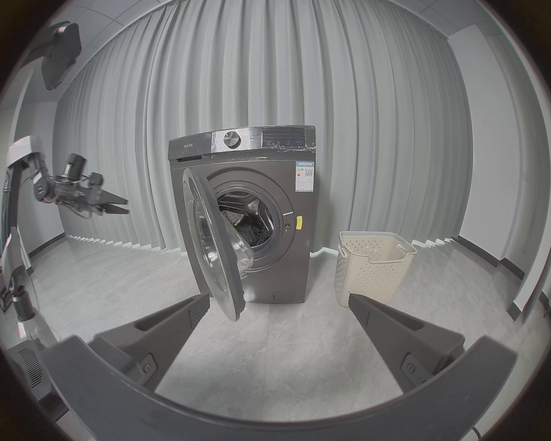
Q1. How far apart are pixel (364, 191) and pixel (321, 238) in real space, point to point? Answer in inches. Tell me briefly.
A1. distance from pixel (364, 191) to pixel (321, 238) is roughly 20.3 in

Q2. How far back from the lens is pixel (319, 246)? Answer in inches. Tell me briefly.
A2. The camera is separated from pixel (319, 246) by 48.1 in.

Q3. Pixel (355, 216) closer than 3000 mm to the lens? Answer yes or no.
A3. Yes

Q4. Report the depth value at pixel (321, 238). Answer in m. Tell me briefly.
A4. Pixel (321, 238) is at a depth of 1.200 m.

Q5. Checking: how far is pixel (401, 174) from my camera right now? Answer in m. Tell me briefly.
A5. The depth of pixel (401, 174) is 0.989 m.

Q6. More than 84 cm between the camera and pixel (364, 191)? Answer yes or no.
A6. Yes

